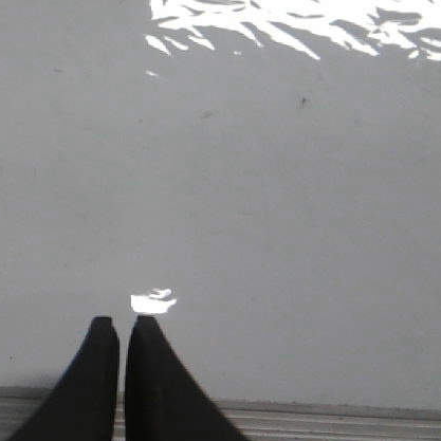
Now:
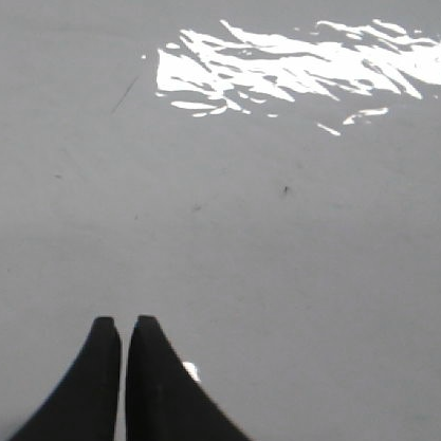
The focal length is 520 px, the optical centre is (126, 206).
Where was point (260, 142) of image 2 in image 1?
[280, 48]
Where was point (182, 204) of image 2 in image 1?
[191, 111]
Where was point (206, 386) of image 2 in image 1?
[203, 300]
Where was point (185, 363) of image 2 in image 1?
[183, 275]
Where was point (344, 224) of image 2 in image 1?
[360, 142]
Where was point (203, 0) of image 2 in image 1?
out of view
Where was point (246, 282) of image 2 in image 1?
[253, 197]
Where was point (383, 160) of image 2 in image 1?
[408, 76]
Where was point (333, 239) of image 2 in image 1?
[347, 157]
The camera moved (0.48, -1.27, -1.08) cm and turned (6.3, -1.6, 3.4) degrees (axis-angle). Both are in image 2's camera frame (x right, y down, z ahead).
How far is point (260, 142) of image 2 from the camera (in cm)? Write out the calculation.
Same point in image 1: (280, 48)
Lens distortion: small
Corrected for the turn = (280, 48) rotated by (-6.3, 1.6, -3.4) degrees = (284, 99)
Shift in y = 99 - 142 = -43 px
Pixels from centre = 99 - 206 = -107 px
Depth = (focal length × move down - pixels from centre × move ahead) / shift = (520 × (-1.27) - (-107) × (-1.08)) / (-43) = (-660.4 - 115.56) / (-43) = -775.96 / (-43) = 18.0 cm
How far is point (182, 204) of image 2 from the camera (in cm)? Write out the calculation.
Same point in image 1: (191, 111)
Lens distortion: small
Corrected for the turn = (191, 111) rotated by (-6.3, 1.6, -3.4) degrees = (201, 165)
Shift in y = 165 - 204 = -39 px
Pixels from centre = 165 - 206 = -41 px
Depth = (focal length × move down - pixels from centre × move ahead) / shift = (520 × (-1.27) - (-41) × (-1.08)) / (-39) = (-660.4 - 44.28) / (-39) = -704.68 / (-39) = 18.1 cm
